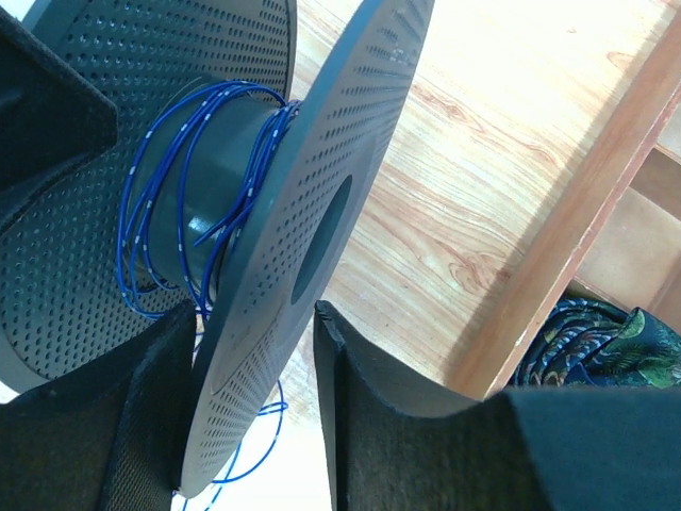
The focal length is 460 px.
How far left/right must the TCP travel to sit in line with the wooden tray at pixel (631, 245) in centimetres?

right 23.3

Robot self-check: advance 5.1 cm in gripper direction; still short of the wooden tray at pixel (631, 245)? (Y/N)

Y.

